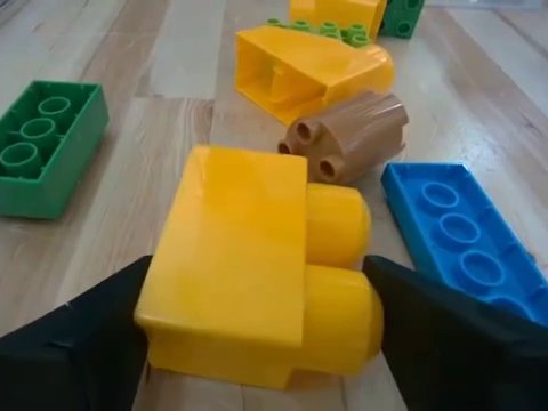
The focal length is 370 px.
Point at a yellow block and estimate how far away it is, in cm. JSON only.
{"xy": [251, 274], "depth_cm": 8.9}
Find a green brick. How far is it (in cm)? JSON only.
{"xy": [34, 148], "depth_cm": 13.5}
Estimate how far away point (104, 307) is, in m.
0.072
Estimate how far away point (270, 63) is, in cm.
17.4
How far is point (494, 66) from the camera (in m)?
0.232
